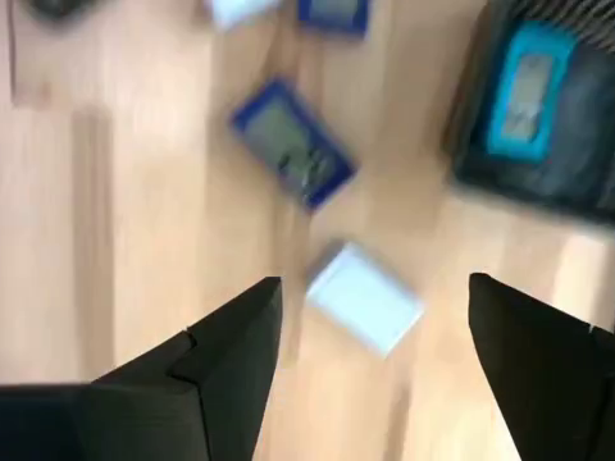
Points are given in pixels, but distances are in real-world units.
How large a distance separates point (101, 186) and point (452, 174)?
17.5cm

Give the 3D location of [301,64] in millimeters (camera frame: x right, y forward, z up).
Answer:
(-3, 212, 84)

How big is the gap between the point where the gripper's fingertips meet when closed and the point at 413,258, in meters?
0.141

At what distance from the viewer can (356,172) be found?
8.38 inches

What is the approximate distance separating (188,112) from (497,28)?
0.150 metres

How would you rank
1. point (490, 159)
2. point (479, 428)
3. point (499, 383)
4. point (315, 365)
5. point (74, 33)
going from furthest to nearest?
point (479, 428) > point (315, 365) > point (490, 159) > point (74, 33) > point (499, 383)

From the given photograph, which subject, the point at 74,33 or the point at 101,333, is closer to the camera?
the point at 74,33

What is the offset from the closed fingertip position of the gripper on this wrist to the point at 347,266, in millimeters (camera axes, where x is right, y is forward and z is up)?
(2, 116, -1)

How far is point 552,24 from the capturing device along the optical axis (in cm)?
21.0

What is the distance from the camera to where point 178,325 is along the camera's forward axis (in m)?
0.238

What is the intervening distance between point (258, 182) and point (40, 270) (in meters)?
0.119

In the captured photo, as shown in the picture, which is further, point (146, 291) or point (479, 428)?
point (479, 428)

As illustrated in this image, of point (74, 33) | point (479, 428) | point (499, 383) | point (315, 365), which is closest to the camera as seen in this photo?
point (499, 383)

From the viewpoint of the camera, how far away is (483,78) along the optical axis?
7.38 inches

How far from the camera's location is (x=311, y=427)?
0.263 m

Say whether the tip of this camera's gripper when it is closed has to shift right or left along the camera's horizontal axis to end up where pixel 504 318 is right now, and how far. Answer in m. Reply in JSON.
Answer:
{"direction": "right", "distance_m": 0.020}

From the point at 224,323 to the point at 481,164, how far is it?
0.197m

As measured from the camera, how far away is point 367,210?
23.3 cm

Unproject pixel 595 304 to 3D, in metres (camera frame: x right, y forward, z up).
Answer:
(0.193, 0.263, -0.050)

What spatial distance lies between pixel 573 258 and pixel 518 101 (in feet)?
0.366

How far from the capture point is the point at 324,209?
23.0 centimetres

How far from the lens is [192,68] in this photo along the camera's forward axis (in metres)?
0.208

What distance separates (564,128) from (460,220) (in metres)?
0.081

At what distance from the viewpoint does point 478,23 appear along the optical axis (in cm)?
21.4

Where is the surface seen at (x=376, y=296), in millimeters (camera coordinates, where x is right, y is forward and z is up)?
(38, 229, -36)

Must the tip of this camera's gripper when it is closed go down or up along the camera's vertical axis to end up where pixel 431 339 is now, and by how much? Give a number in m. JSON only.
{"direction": "down", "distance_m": 0.050}

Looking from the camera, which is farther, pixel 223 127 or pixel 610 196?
pixel 610 196
